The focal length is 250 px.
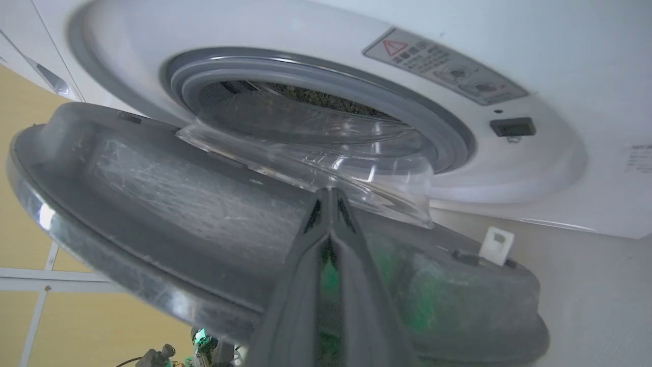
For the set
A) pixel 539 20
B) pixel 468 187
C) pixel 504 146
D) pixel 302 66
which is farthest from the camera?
pixel 468 187

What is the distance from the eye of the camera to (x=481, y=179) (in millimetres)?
271

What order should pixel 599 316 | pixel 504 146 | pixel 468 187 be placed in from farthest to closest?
pixel 599 316 > pixel 468 187 > pixel 504 146

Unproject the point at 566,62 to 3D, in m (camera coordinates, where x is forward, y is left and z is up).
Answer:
(0.075, -0.076, 0.037)

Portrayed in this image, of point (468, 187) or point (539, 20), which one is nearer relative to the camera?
point (539, 20)

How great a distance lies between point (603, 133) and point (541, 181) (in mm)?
127

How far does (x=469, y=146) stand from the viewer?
196 millimetres

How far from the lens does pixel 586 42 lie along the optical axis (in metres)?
0.065

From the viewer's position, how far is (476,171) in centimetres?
25.3

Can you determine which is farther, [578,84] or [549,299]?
[549,299]

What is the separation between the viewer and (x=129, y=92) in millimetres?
253

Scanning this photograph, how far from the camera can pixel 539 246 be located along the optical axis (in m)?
0.490

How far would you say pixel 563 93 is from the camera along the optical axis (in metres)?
0.089

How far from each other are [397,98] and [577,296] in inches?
22.35

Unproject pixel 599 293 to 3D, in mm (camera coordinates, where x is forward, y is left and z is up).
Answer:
(411, -483, -200)

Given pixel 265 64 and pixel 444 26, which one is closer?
pixel 444 26

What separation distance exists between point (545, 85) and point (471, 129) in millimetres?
80

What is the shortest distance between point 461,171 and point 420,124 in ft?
0.410

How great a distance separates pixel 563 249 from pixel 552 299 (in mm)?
97

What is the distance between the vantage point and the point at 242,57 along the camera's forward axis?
0.150 m

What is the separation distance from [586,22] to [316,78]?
0.115 m

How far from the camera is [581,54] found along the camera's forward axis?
70 millimetres

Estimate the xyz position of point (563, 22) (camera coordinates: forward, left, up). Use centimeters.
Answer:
(6.2, -6.3, 4.1)
